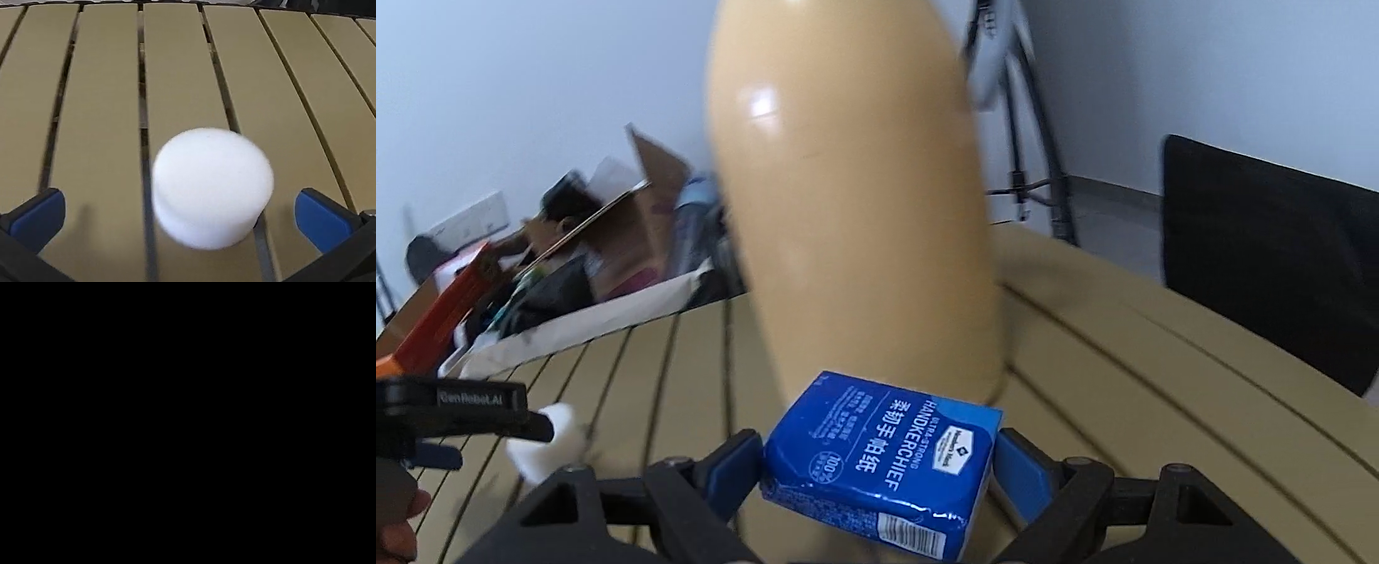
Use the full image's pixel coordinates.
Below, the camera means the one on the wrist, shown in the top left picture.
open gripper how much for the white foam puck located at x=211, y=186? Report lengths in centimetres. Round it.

6 cm

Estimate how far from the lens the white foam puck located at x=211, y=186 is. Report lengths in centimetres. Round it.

17 cm

